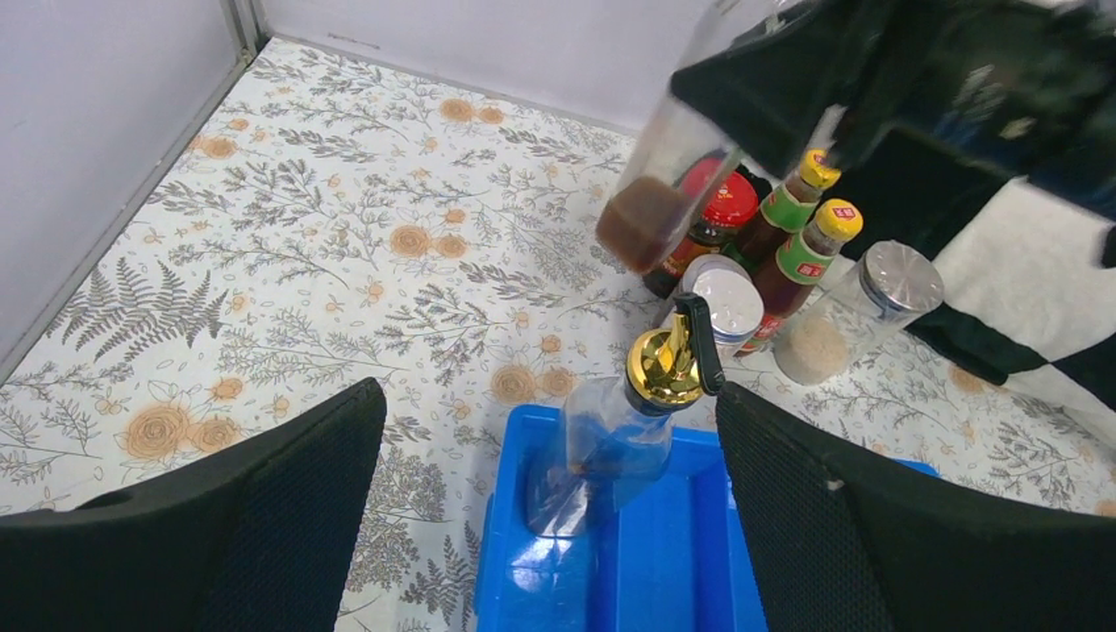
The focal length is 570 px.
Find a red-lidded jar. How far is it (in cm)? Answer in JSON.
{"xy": [733, 204], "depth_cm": 48.0}
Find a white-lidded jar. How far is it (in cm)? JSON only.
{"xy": [715, 277], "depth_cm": 41.6}
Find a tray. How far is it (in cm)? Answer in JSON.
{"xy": [653, 573], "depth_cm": 44.4}
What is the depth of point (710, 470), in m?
0.463
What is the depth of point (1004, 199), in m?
0.494
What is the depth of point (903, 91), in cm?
22.0
